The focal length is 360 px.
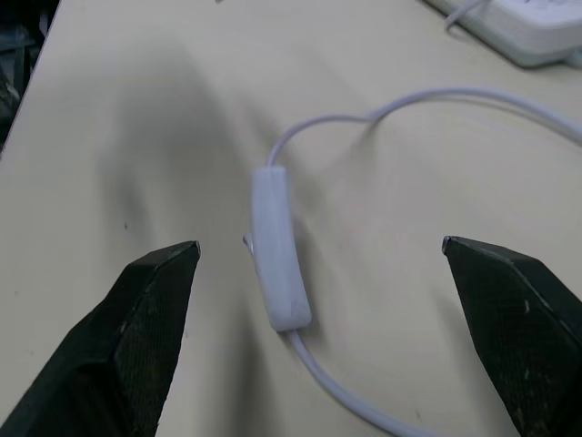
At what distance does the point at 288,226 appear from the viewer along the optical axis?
5.06 inches

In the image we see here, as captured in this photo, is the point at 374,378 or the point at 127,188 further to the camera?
the point at 127,188

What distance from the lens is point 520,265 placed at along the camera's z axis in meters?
0.07

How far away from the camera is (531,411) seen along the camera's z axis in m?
0.07

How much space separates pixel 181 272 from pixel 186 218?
0.09 meters

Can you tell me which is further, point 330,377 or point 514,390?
point 330,377

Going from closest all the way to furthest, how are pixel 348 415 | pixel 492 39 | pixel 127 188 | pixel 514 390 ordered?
1. pixel 514 390
2. pixel 348 415
3. pixel 127 188
4. pixel 492 39

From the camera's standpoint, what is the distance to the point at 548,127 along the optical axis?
0.20 m

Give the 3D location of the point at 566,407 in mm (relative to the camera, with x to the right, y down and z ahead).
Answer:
(48, 33, 61)

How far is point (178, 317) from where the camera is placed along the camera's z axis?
0.09m

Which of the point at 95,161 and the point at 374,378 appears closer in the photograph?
the point at 374,378

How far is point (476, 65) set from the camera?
0.25m

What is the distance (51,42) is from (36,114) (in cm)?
12.2

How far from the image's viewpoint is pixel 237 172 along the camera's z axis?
0.19m

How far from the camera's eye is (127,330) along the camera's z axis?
0.06 metres

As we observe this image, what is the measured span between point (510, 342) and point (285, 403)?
7.4 cm

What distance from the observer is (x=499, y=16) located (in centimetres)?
24.6

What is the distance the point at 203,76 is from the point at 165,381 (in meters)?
0.23

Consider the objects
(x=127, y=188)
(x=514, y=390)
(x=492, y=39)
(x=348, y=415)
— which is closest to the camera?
(x=514, y=390)

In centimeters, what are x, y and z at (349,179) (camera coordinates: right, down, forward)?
(3.3, -2.0, 18.5)

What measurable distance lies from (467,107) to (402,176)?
0.250 feet

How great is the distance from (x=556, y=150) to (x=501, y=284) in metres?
0.16

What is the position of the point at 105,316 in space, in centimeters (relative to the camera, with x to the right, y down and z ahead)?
(-3.2, 1.7, 6.3)
